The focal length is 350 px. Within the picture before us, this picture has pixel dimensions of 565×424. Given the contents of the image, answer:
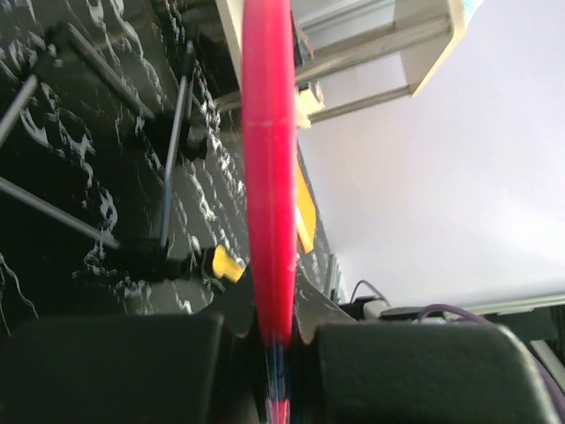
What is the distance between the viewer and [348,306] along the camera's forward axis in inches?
36.39

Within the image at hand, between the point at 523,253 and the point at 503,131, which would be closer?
the point at 503,131

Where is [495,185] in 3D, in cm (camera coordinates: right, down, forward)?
(65.1, -9.3, 104.8)

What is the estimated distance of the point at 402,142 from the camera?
106.2cm

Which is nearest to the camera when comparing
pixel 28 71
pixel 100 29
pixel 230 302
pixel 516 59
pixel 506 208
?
pixel 230 302

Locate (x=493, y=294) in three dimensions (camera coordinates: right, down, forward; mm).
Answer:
(721, 272, 1169)

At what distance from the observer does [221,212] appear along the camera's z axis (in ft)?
1.50

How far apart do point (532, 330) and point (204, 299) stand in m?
1.45

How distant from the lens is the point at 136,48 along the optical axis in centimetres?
35.6

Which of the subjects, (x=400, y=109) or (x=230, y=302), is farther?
(x=400, y=109)

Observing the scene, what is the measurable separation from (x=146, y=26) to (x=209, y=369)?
44.3 cm

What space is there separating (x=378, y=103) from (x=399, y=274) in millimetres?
612

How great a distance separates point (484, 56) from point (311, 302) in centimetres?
111.5

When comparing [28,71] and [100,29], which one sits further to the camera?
[100,29]

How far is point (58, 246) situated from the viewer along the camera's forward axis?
0.22 meters

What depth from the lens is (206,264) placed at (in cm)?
37.5

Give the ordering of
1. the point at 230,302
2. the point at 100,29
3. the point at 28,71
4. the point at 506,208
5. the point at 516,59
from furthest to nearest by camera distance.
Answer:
1. the point at 506,208
2. the point at 516,59
3. the point at 100,29
4. the point at 28,71
5. the point at 230,302

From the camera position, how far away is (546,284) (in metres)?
1.12

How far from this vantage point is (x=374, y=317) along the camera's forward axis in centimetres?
79.1

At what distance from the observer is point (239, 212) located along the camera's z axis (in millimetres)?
520

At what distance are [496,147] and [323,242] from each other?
1.928 feet

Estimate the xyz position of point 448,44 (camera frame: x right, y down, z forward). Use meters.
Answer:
(0.220, -0.227, 0.453)

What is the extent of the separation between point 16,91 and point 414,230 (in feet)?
3.68
